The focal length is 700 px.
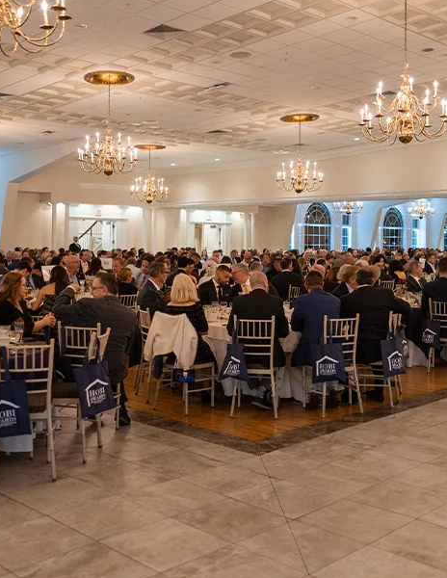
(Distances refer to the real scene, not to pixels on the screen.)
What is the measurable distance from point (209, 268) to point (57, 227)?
14.2 m

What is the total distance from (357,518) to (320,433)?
193 centimetres

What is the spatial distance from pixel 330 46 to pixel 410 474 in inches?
262

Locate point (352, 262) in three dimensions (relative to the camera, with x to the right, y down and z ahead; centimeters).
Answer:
(213, -44, 1162)

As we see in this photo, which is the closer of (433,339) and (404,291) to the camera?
(433,339)

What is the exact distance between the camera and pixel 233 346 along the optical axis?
21.0 ft

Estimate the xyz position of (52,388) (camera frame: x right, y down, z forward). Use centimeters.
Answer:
(-130, 76, 535)

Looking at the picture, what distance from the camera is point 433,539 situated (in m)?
3.85

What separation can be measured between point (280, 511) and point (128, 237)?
22638mm

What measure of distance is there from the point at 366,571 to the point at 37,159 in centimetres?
1800

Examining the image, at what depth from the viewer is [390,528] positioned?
158 inches

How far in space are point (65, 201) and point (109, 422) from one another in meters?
18.5

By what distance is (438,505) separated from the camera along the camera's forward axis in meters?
4.38

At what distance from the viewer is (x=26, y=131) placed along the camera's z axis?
17.0 meters

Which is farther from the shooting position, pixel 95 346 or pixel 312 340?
pixel 312 340

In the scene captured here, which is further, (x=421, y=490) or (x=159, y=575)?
(x=421, y=490)

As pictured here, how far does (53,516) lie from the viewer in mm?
4171

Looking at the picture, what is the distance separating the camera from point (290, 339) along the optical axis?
23.2 ft

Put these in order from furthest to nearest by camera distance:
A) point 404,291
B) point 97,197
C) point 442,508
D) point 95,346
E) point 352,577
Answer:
point 97,197 > point 404,291 > point 95,346 > point 442,508 > point 352,577

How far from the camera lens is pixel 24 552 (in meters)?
3.68

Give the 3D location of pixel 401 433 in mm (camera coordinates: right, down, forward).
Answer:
(1523, 1242, 6019)

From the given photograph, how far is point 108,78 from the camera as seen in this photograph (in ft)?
38.1

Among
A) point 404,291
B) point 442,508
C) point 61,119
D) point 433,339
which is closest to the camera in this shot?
point 442,508
